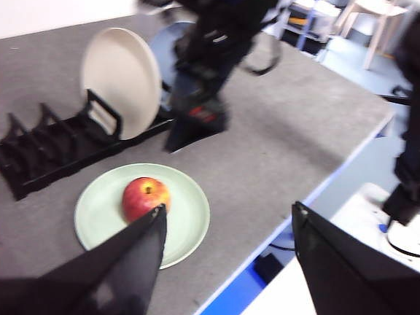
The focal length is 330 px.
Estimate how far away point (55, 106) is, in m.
0.681
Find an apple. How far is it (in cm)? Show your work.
Location: (145, 198)
Endpoints: (121, 205), (168, 188)
Size in the image = √((168 - 121)² + (205 - 188)²) = 50 px
Real size ≈ 7.2 cm
Distance = focal length · real size / size in the image = 330 · 7.2 / 50 = 47.5 cm
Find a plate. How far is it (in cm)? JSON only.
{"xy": [184, 216], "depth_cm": 54.7}
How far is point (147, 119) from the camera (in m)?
0.583
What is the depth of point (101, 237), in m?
0.492
